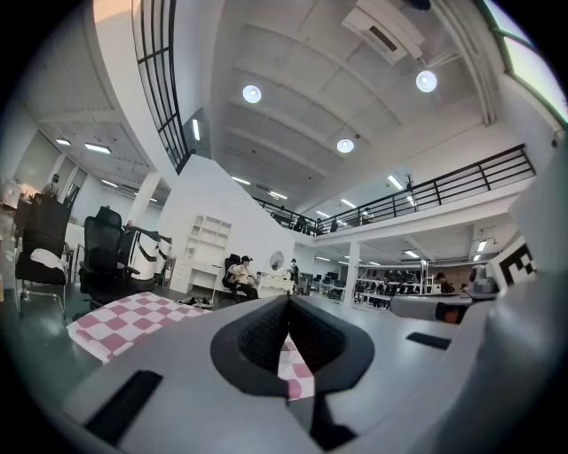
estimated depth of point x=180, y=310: 0.53 meters.
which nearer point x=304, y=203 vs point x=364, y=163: Point x=364, y=163.
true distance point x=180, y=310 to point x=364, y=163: 6.09 meters.
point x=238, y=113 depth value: 4.10 meters.
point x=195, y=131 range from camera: 4.23 meters.
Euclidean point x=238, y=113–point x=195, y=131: 1.95 meters.
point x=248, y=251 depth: 3.47 meters.
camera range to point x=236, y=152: 5.97 meters.
